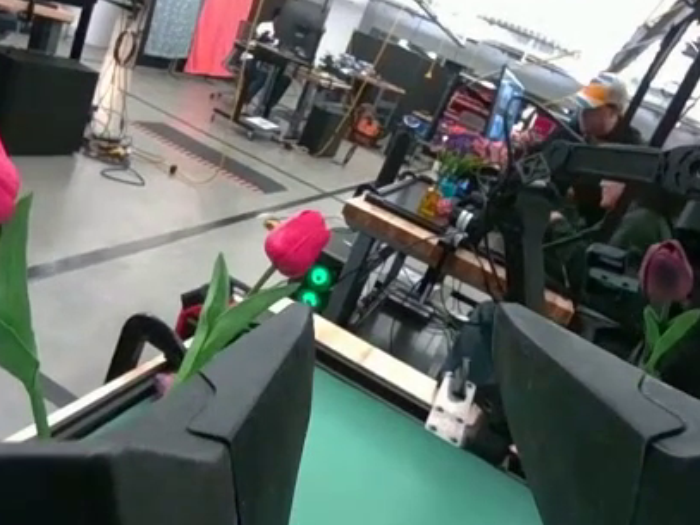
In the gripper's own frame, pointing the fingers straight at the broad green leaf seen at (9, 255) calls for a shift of 191 millimetres to the left and 51 millimetres down.
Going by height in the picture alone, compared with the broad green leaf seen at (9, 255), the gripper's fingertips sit lower.
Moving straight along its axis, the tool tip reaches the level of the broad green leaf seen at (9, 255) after 167 millimetres.
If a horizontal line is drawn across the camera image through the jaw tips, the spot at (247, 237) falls above it.
